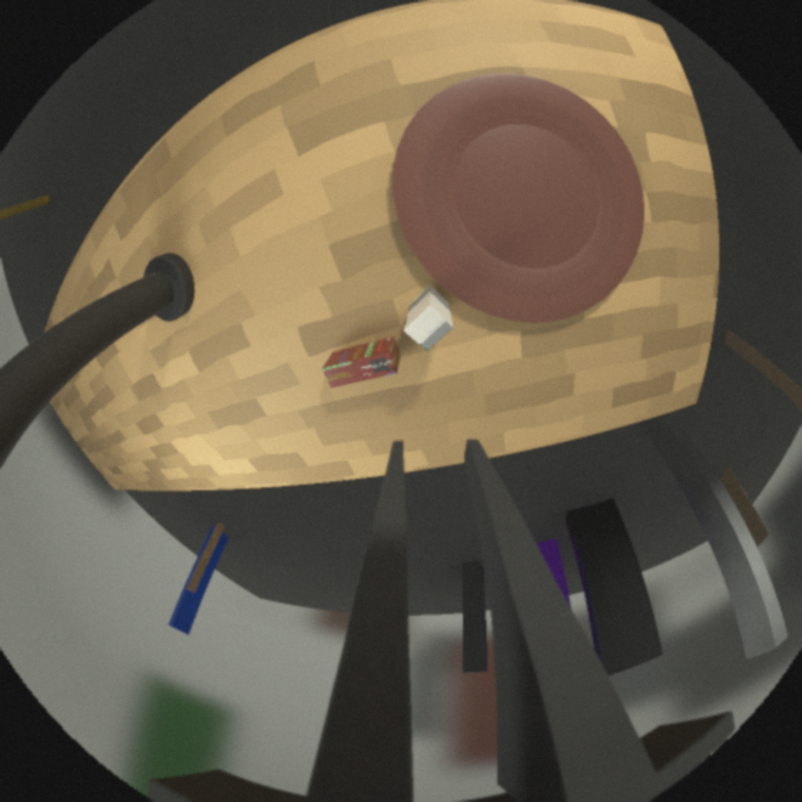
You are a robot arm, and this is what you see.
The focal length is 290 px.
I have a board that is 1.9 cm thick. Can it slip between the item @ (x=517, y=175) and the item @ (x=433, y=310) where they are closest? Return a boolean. False
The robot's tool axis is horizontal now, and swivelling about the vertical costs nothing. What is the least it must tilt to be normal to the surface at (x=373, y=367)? 90 degrees
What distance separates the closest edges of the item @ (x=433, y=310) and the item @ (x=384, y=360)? 3.6 cm
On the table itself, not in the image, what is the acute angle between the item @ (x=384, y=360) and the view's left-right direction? 16 degrees
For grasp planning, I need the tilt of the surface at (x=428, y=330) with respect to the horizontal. 0 degrees
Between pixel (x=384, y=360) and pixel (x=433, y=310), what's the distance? 8.1 cm
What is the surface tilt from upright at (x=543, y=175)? 90 degrees
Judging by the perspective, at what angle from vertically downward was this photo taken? 35 degrees
